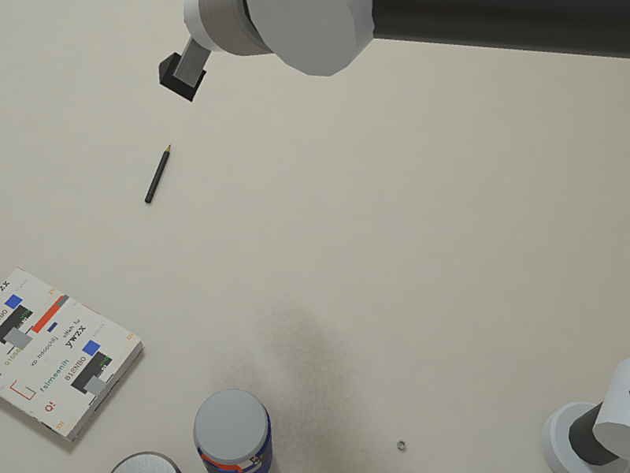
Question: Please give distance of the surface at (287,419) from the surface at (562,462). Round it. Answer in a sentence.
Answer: As the crow flies, the surface at (287,419) to the surface at (562,462) is 31 centimetres.

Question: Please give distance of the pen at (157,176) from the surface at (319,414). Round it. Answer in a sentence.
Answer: As the crow flies, the pen at (157,176) to the surface at (319,414) is 42 centimetres.

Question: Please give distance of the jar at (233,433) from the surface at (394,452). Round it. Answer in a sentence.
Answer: As the crow flies, the jar at (233,433) to the surface at (394,452) is 22 centimetres.

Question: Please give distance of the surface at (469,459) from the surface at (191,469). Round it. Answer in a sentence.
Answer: As the crow flies, the surface at (469,459) to the surface at (191,469) is 32 centimetres.

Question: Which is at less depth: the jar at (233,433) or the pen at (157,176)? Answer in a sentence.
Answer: Comparing the jar at (233,433) and the pen at (157,176), the smaller distance from the camera belongs to the jar.

